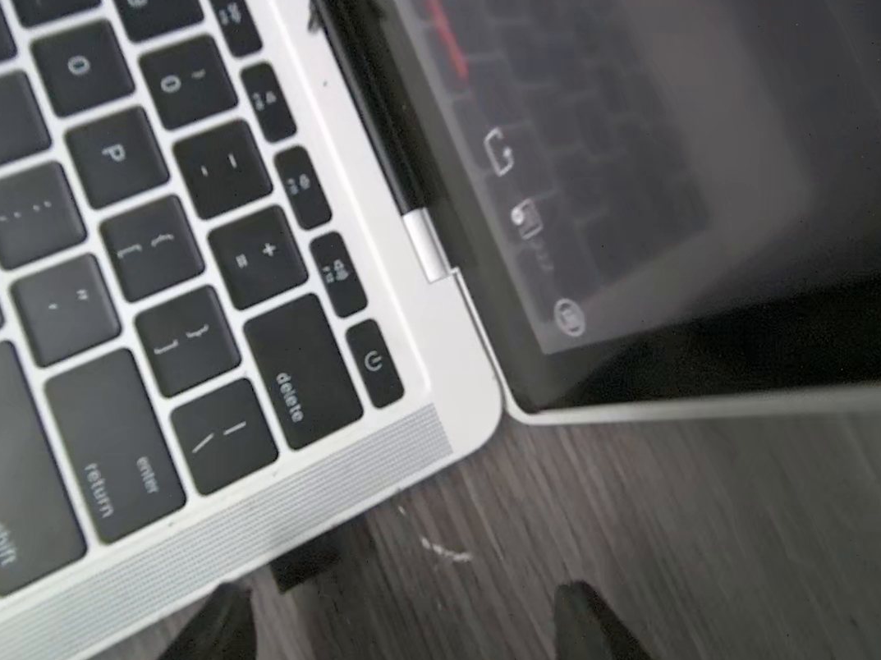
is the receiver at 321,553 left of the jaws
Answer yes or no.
Yes.
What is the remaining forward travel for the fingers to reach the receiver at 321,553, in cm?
Approx. 1.6 cm.
